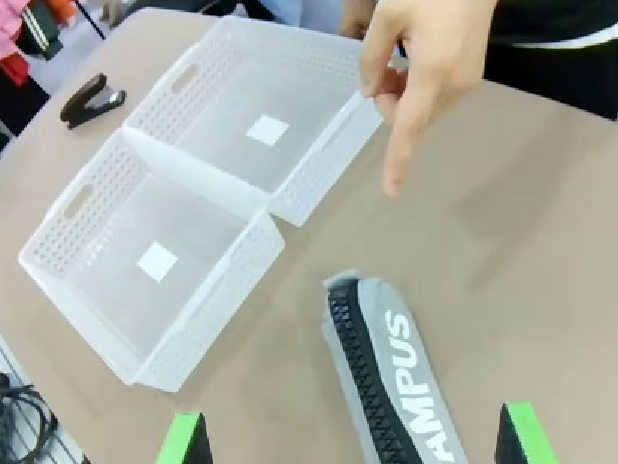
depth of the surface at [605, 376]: 37.9cm.
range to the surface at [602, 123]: 49.7cm.
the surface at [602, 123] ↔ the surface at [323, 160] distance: 29.2cm.
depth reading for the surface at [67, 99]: 93.2cm.
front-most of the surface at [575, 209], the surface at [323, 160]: The surface at [575, 209].
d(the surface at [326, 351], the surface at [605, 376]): 24.6cm.
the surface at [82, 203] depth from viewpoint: 65.9cm.
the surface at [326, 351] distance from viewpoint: 48.5cm.
